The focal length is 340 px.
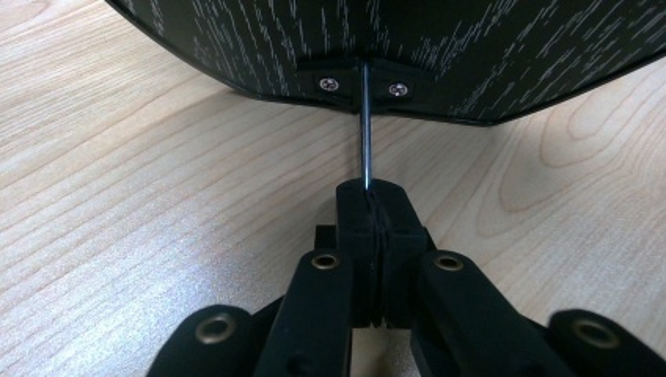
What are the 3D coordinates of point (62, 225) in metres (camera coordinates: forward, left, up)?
(0.110, 0.088, -0.012)

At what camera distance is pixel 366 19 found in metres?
0.087

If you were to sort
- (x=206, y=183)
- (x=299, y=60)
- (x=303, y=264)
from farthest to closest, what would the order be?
1. (x=206, y=183)
2. (x=299, y=60)
3. (x=303, y=264)

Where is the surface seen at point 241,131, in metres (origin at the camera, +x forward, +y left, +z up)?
(0.133, 0.036, 0.023)

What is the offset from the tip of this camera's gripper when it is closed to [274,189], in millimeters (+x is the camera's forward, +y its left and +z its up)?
(7, 30, 7)

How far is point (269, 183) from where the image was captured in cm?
12.1

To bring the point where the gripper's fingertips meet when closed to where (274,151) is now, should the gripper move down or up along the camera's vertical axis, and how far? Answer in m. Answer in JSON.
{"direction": "up", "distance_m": 0.022}

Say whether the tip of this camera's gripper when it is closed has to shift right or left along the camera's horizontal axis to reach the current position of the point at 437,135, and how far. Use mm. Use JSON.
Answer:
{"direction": "right", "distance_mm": 32}

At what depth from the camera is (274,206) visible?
0.117 m

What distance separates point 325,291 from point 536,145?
0.381ft

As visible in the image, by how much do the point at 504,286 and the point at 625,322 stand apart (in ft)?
0.116

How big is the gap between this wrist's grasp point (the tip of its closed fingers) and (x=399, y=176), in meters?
0.022

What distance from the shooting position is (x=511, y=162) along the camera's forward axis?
0.130m

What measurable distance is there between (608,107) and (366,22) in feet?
0.418

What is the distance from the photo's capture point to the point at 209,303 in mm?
99

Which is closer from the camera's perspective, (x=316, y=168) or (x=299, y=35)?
(x=299, y=35)

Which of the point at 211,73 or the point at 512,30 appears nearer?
the point at 512,30

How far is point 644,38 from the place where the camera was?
2.79 inches

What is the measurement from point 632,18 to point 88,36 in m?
0.202

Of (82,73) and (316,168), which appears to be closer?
(316,168)

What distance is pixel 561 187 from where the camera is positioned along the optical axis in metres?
0.125

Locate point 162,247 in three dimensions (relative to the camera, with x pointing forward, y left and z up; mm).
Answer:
(107, 54, -18)

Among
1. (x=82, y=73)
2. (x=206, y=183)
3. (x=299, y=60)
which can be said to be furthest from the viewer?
(x=82, y=73)

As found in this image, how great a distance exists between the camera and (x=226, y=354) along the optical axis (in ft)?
0.171

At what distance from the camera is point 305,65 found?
9.3 centimetres

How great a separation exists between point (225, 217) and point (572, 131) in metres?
0.142
